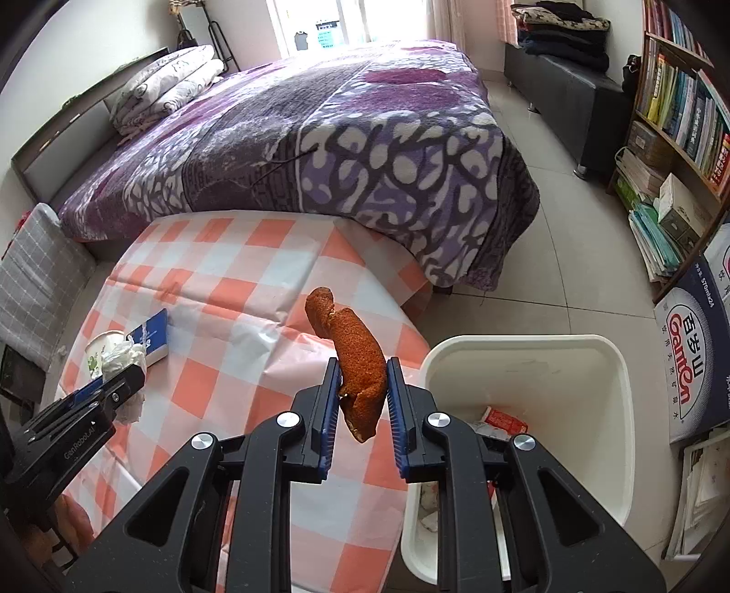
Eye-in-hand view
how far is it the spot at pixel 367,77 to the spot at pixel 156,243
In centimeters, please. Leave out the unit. 55.2
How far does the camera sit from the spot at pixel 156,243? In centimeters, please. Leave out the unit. 40.7
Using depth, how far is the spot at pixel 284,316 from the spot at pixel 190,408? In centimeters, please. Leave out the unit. 14.6
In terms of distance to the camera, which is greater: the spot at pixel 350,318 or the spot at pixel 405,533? spot at pixel 405,533
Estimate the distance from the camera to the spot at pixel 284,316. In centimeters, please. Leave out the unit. 28.3
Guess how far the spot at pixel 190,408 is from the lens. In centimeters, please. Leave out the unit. 23.9
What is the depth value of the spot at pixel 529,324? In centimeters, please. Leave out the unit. 51.1
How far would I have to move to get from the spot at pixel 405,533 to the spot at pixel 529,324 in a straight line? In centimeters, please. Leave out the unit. 48.7
